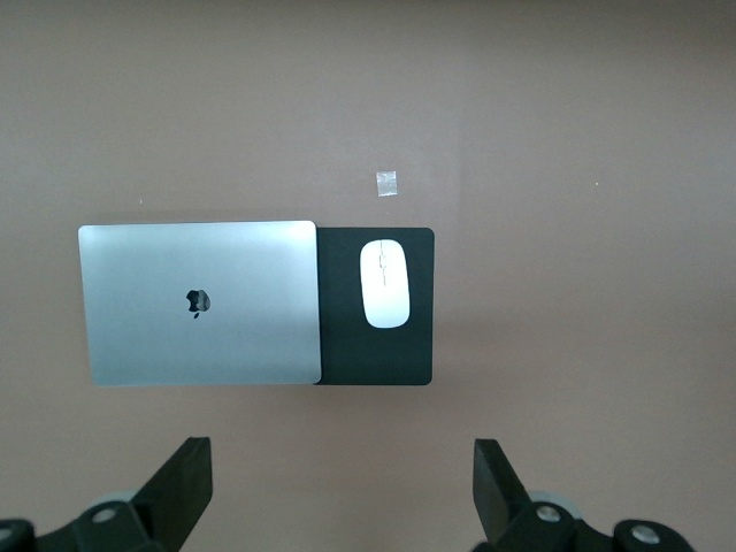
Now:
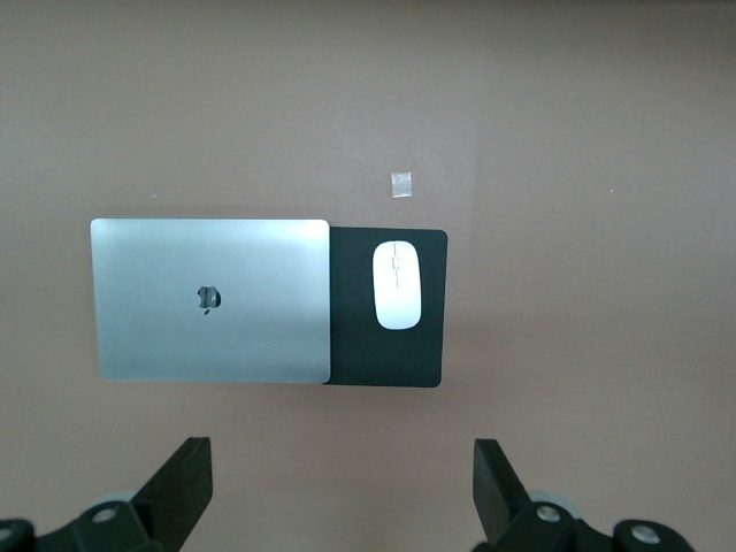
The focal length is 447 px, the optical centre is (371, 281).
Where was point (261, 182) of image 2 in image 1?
[247, 185]
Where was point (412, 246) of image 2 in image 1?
[399, 244]
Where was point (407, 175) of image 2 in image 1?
[392, 174]
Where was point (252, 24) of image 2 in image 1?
[233, 28]
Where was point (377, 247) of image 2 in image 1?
[364, 247]
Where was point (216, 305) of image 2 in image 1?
[205, 308]
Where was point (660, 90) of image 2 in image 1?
[643, 81]
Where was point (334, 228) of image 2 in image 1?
[320, 228]
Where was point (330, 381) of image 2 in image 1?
[321, 381]
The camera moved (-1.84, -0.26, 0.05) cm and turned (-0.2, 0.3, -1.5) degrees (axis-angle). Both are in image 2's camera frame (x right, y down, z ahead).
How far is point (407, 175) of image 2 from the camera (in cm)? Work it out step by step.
Match in image 1: (392, 174)
Lens distortion: small
Without the rotation = (392, 174) rotated by (0.2, -0.3, 1.5) degrees = (392, 173)
Disparity in x = 392 − 407 = -15 px
Pixels from centre = 392 − 371 = 21 px
Depth = (focal length × move right − pixels from centre × move ahead) ÷ disparity = (447 × (-1.84) − 21 × 0.05) ÷ (-15) = (-822.48 − 1.05) ÷ (-15) = -823.53 ÷ (-15) = 54.9 cm
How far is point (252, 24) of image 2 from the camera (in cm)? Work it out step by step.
Match in image 1: (233, 28)
Lens distortion: small
Without the rotation = (233, 28) rotated by (0.2, -0.3, 1.5) degrees = (237, 22)
Disparity in x = 237 − 252 = -15 px
Pixels from centre = 237 − 371 = -134 px
Depth = (focal length × move right − pixels from centre × move ahead) ÷ disparity = (447 × (-1.84) − (-134) × 0.05) ÷ (-15) = (-822.48 − (-6.7)) ÷ (-15) = -815.78 ÷ (-15) = 54.4 cm
